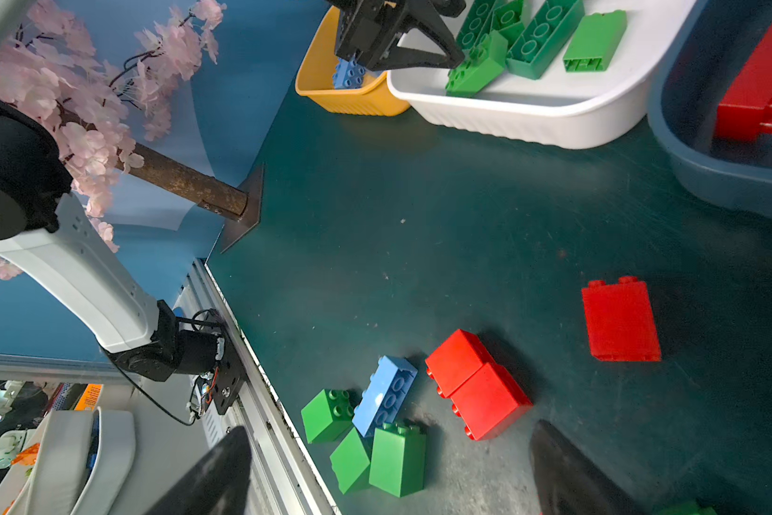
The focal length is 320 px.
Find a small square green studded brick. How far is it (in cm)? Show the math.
Pixel: (326, 413)
Endpoints: (322, 390), (333, 439)
Span in pixels = √((333 - 322)² + (439 - 390)²) = 50 px
Real span ≈ 4.9 cm
Depth = focal length × real span / span in pixels = 320 × 4.9 / 50 = 31.4 cm
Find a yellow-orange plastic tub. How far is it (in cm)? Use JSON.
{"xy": [369, 100], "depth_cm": 39.8}
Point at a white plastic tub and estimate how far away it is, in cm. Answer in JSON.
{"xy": [573, 110], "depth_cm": 20.1}
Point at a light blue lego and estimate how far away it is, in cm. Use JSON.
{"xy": [395, 375], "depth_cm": 27.4}
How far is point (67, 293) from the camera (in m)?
0.336
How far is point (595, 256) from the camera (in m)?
0.225
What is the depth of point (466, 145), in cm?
32.9
